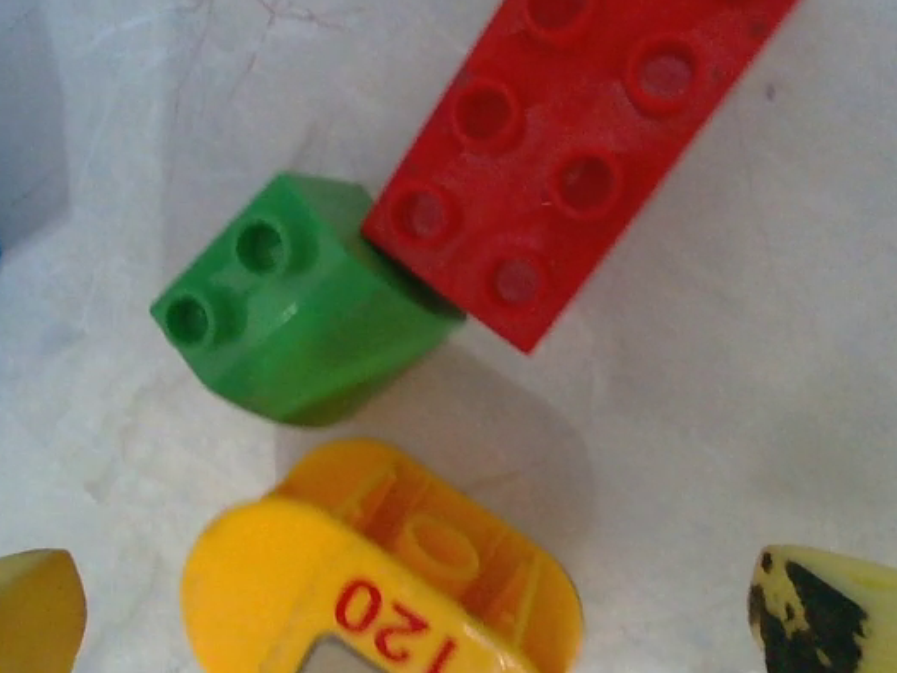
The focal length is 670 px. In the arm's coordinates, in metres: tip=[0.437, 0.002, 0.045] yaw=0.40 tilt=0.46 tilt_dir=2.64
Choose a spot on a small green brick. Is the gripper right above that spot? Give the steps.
Small green brick: pixel (293, 318)
Going straight down, the gripper lands at: (414, 583)
Error right in the image ≈ -0.017 m
Error up in the image ≈ 0.037 m
Image right, in the arm's axes = (cos(yaw), sin(yaw)) = (cos(0.40), sin(0.40)) = (0.921, 0.389)
Image up, in the arm's axes = (-sin(yaw), cos(yaw)) = (-0.389, 0.921)
Move = error right × image right + error up × image up = -0.017 × (0.921, 0.389) + 0.037 × (-0.389, 0.921) = (-0.030, 0.027) m
New position = tip + move = (0.437, 0.002) + (-0.030, 0.027) = (0.407, 0.029) m
Distance to move = √((-0.030)² + 0.027²) = 0.040 m
Lined up (within 0.02 m)? 0.040 ≥ 0.02, so no
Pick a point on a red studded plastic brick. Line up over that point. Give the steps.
Red studded plastic brick: pixel (634, 19)
Going straight down, the gripper lands at: (414, 583)
Error right in the image ≈ 0.028 m
Error up in the image ≈ 0.073 m
Image right, in the arm's axes = (cos(yaw), sin(yaw)) = (cos(0.40), sin(0.40)) = (0.921, 0.389)
Image up, in the arm's axes = (-sin(yaw), cos(yaw)) = (-0.389, 0.921)
Move = error right × image right + error up × image up = 0.028 × (0.921, 0.389) + 0.073 × (-0.389, 0.921) = (-0.003, 0.078) m
New position = tip + move = (0.437, 0.002) + (-0.003, 0.078) = (0.434, 0.080) m
Distance to move = √((-0.003)² + 0.078²) = 0.078 m
Already lined up (within 0.02 m)? 0.078 ≥ 0.02, so no
